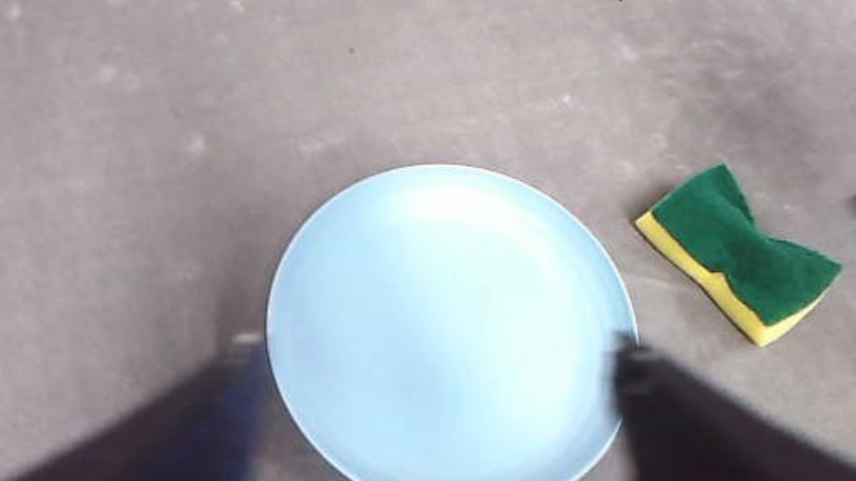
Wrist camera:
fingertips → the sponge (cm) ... 37.2
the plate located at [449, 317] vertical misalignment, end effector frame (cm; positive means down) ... 14.1
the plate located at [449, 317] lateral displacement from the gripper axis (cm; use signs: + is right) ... 0.6
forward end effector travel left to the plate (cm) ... 27.2
